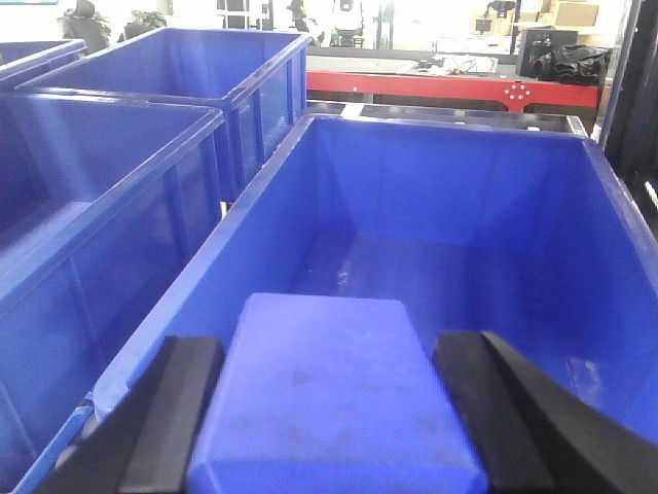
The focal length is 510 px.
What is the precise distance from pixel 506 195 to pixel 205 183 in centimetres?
38.6

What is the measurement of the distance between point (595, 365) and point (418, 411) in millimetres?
434

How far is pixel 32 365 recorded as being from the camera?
1.288ft

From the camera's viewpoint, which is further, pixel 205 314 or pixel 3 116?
pixel 3 116

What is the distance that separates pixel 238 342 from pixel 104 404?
0.696 feet

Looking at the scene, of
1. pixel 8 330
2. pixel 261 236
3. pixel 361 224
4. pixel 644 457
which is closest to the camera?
pixel 644 457

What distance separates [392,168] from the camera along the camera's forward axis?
66.3 cm

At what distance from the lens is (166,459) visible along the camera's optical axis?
0.072 metres

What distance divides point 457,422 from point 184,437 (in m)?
0.042

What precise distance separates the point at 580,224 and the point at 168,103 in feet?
1.752

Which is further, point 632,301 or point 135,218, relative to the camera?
point 135,218

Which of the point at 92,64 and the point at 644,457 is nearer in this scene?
the point at 644,457

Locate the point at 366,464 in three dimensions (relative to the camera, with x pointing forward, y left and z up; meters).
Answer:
(0.069, -0.005, -0.032)

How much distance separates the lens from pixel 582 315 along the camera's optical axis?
496 mm

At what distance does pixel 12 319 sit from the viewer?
0.371m

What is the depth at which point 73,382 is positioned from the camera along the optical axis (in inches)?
17.07

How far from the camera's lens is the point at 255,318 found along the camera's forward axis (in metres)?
0.104

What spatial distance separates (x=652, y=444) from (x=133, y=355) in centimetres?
28.6

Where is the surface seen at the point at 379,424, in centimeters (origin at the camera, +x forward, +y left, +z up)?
(7.7, -0.8, -3.0)

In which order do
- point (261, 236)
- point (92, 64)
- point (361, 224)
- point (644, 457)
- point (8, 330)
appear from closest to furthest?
point (644, 457) < point (8, 330) < point (261, 236) < point (361, 224) < point (92, 64)

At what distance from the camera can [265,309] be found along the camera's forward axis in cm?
10.7

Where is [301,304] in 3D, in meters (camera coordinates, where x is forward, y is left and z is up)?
(0.108, 0.006, -0.016)

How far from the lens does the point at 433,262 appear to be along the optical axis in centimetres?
65.7
